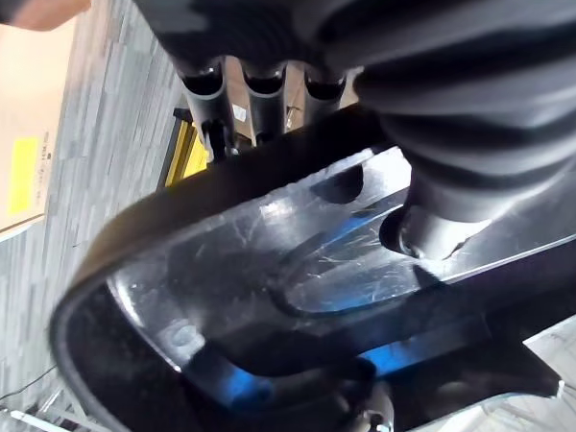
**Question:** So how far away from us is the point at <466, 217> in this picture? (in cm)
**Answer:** roughly 7.7 cm

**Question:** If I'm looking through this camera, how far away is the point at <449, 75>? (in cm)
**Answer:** roughly 4.9 cm

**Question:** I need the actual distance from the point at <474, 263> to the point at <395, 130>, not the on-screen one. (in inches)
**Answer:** roughly 6.7 in

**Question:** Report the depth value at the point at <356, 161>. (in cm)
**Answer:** roughly 8.8 cm

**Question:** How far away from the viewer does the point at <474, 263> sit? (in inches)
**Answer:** roughly 7.7 in

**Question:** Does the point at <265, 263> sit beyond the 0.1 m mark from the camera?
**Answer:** yes

